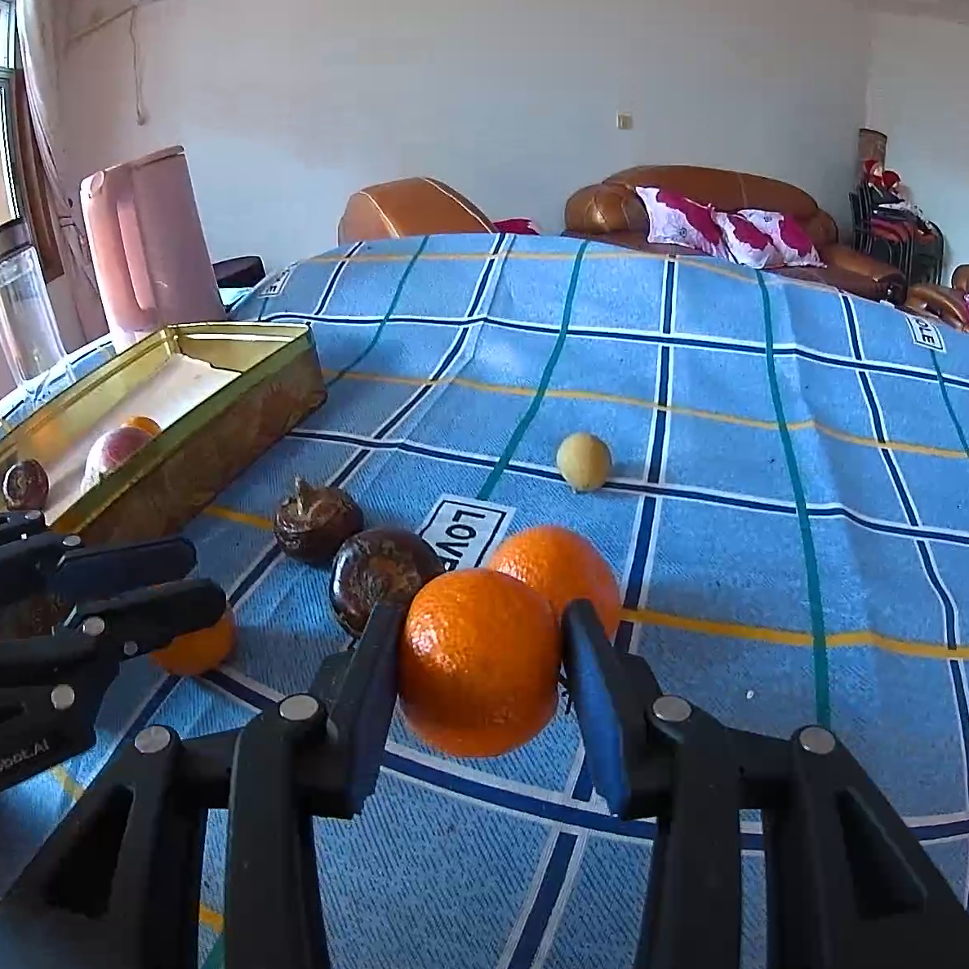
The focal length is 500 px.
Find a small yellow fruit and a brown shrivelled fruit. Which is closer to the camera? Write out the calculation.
Small yellow fruit: pixel (580, 456), depth ~ 22.9 cm
Brown shrivelled fruit: pixel (381, 563), depth ~ 17.0 cm
Compare the depths: 17.0 < 22.9
Closer: brown shrivelled fruit
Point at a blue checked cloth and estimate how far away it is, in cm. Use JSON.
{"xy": [862, 531], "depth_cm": 19.2}
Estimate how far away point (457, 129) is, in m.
2.054
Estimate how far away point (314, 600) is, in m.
0.192
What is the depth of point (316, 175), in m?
2.001
